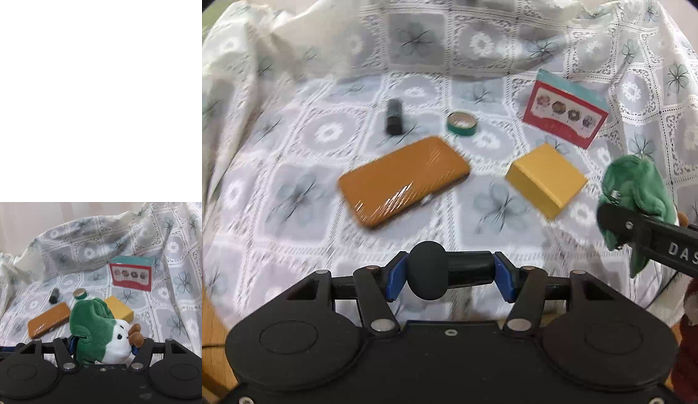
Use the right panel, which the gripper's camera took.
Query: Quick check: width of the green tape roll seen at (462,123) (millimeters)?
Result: roughly 47 mm
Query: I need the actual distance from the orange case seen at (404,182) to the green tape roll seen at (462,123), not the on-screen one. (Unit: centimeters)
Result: roughly 14.9 cm
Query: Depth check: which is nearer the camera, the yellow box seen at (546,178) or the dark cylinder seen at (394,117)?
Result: the yellow box
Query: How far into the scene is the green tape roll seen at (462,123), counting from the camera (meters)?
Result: roughly 0.341 m
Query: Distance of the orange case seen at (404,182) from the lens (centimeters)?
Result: roughly 25.2 cm
